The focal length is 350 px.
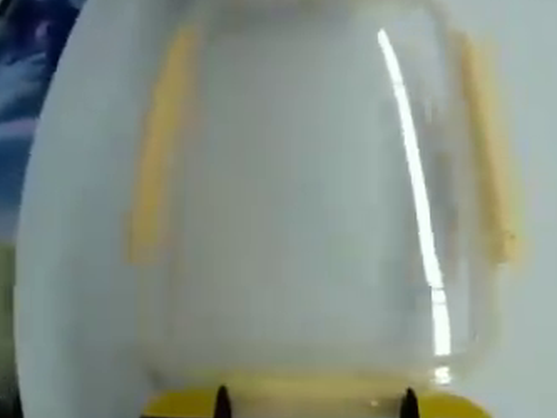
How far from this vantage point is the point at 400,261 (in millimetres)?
161

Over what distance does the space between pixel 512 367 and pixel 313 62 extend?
0.674 feet

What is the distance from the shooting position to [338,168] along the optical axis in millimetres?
177

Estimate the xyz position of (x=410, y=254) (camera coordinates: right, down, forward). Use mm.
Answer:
(64, 22, 161)

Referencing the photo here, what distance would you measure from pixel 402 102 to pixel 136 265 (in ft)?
0.56

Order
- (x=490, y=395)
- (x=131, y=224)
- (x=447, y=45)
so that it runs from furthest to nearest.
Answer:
(x=447, y=45) > (x=131, y=224) > (x=490, y=395)

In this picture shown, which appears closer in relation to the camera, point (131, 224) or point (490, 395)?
point (490, 395)

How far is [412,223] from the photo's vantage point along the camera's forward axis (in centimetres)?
16.6

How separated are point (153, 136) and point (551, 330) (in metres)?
0.25

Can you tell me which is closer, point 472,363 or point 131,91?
point 472,363

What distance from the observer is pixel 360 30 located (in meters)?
0.21

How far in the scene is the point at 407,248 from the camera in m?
0.16

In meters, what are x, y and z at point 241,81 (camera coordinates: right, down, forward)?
(-0.023, -0.076, 0.199)

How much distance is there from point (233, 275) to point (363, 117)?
0.11 meters

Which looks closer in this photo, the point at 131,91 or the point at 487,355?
the point at 487,355

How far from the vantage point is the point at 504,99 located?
185 millimetres

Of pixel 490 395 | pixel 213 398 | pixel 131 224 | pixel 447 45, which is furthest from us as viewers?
pixel 447 45

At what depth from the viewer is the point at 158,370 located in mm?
156

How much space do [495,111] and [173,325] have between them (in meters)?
0.22

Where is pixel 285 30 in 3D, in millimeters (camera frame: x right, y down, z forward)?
(2, -116, 209)

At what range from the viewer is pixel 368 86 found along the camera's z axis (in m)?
0.19

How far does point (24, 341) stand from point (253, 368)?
14.8 cm

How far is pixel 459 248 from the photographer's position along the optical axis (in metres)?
0.16
